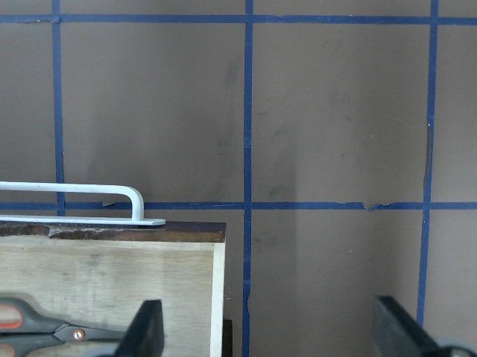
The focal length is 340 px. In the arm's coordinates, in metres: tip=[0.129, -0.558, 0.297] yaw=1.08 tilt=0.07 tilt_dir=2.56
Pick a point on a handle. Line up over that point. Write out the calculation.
Handle: pixel (19, 317)
Going straight down, the gripper lands at: (248, 216)
Offset right in the image ~ -0.229 m
Offset up in the image ~ -0.078 m
Image right, in the arm's axes = (cos(yaw), sin(yaw)) = (cos(1.08), sin(1.08)) = (0.471, 0.882)
Image up, in the arm's axes = (-sin(yaw), cos(yaw)) = (-0.882, 0.471)
Move = offset right * image right + offset up * image up = -0.229 * (0.471, 0.882) + (-0.078) * (-0.882, 0.471) = (-0.039, -0.239) m
Target = tip + move = (0.129, -0.558) + (-0.039, -0.239) = (0.090, -0.797) m
Length of the move = sqrt((-0.039)**2 + (-0.239)**2) = 0.242 m
Lined up already (within 0.02 m)? 0.242 >= 0.02, so no
